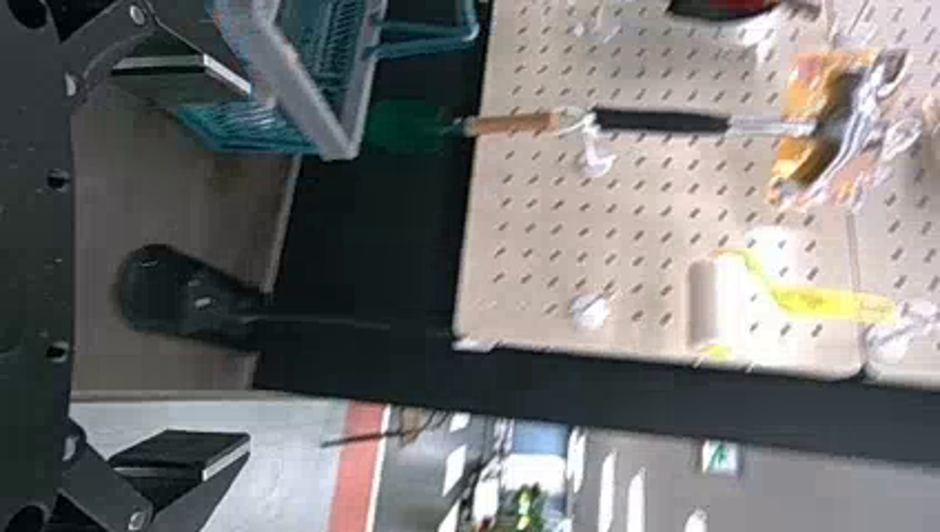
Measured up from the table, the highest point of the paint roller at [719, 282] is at 24 in.
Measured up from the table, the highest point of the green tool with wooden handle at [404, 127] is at 13 in.
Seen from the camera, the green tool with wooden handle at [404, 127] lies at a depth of 20 in.
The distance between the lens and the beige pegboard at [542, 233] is 21 in.
